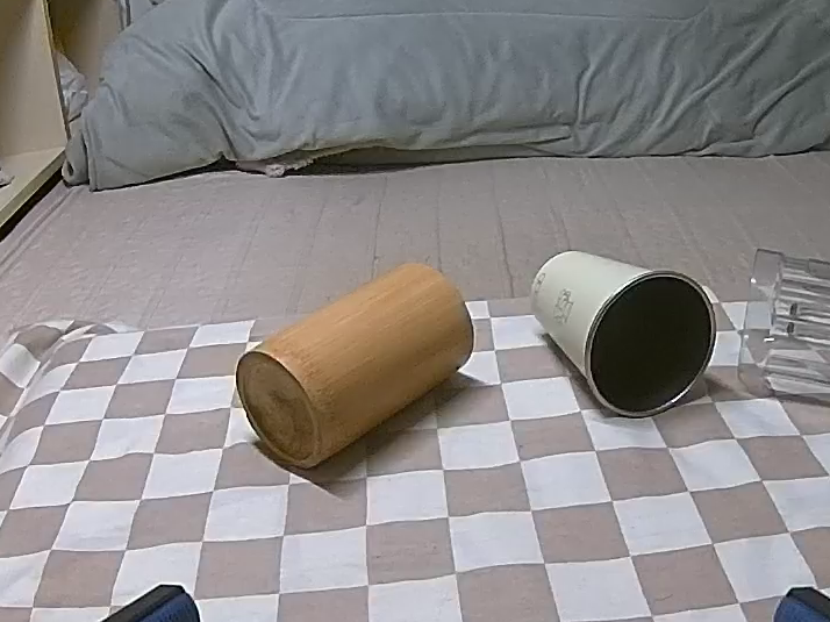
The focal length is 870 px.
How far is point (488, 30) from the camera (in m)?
1.079
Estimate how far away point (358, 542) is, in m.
0.404
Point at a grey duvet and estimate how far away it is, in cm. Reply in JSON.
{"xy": [465, 18], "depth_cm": 108.1}
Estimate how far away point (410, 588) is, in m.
0.378
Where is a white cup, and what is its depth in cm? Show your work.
Location: (634, 333)
Edges: (603, 405), (634, 265)
Size in pixels = √((634 - 603)² + (405 - 265)²) = 143 px
Actual size ≈ 7.9 cm
Distance = focal length × actual size / size in pixels = 870 × 7.9 / 143 = 48.1 cm
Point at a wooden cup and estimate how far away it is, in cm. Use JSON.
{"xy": [343, 369], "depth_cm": 43.1}
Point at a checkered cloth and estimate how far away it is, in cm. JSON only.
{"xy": [510, 610], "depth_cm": 36.6}
